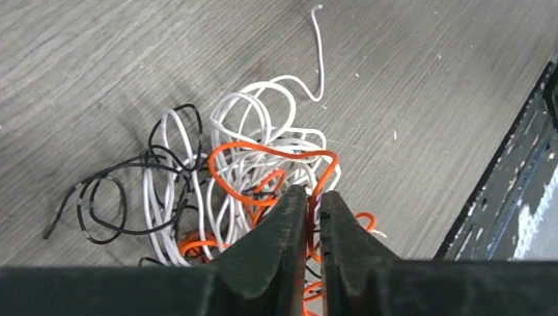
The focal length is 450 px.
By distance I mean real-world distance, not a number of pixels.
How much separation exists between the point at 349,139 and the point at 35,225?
17.7 centimetres

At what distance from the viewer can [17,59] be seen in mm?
173

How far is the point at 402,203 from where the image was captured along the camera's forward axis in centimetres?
32.9

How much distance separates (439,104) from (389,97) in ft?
0.21

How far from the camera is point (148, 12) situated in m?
0.20

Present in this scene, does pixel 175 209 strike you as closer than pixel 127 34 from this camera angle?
No

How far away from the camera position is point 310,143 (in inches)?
10.16

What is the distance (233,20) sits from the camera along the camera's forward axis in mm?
226

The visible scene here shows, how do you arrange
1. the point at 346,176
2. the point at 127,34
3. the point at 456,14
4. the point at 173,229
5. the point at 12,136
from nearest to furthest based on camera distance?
the point at 12,136 → the point at 127,34 → the point at 173,229 → the point at 346,176 → the point at 456,14

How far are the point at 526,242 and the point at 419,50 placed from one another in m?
0.28

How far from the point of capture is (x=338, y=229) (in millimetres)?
103

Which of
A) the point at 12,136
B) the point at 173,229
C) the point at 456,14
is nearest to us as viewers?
the point at 12,136

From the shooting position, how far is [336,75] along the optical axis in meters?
0.27

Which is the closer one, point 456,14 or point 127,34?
point 127,34

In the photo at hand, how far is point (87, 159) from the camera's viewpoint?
193 mm

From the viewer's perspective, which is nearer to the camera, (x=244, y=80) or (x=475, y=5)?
(x=244, y=80)

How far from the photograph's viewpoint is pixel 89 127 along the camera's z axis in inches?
7.54

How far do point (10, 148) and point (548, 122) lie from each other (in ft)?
1.64

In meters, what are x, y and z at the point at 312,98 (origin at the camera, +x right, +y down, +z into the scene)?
(0.020, -0.035, 0.261)

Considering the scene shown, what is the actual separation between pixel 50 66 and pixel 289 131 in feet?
0.40

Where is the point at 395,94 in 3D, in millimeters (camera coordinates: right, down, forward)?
(83, -45, 309)

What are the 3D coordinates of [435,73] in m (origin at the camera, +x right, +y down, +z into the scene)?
(0.121, -0.066, 0.336)

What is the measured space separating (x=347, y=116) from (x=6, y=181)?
0.603 feet
